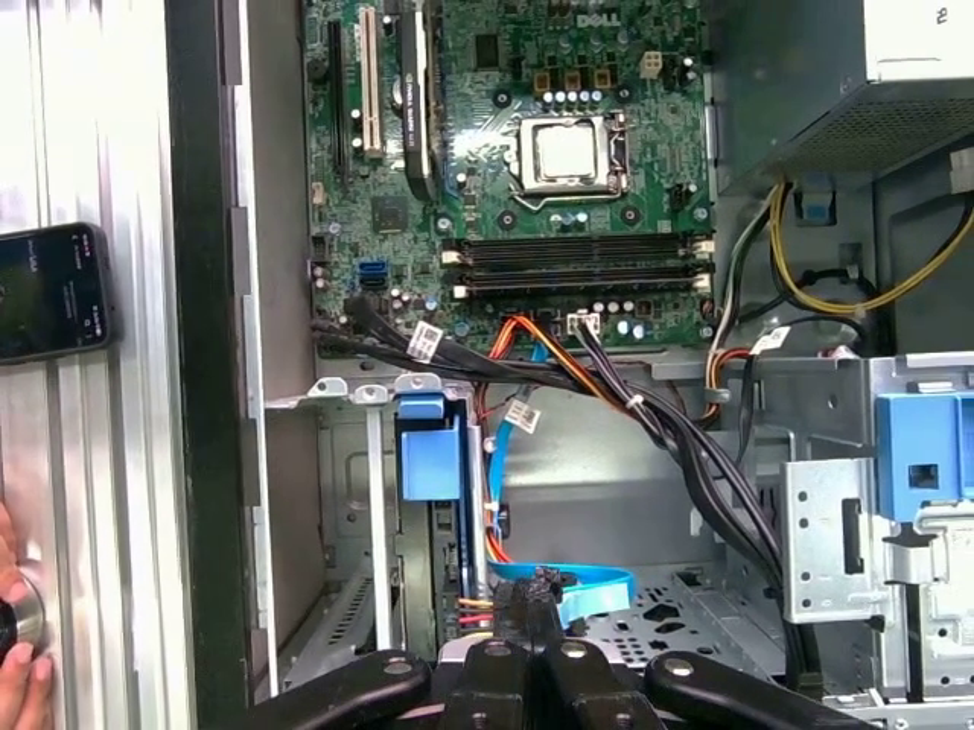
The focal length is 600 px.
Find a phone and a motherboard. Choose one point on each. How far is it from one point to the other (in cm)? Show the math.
Phone: at (54, 291), depth ≈ 36.8 cm
Motherboard: at (518, 152), depth ≈ 36.6 cm
Gap in the image plane ≈ 29.9 cm
Depth gap = 36.8 − 36.6 = 0.2 cm
Straight-line distance = √(gap in the image plane² + depth gap²) = √(29.9² + 0.2²) = 29.9 cm
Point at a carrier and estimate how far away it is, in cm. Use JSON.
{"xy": [428, 447], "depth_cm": 22.7}
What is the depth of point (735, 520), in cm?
26.1
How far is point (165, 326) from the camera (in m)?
0.381
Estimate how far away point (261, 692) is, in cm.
21.5
